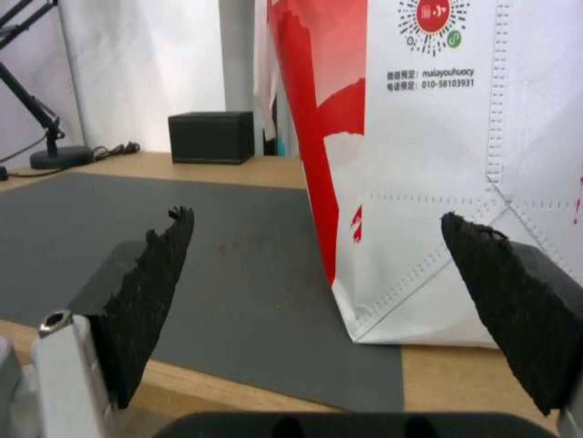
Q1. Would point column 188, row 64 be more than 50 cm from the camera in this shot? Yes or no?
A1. yes

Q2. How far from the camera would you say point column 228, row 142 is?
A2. approx. 77.8 cm

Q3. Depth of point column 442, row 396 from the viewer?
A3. approx. 22.1 cm

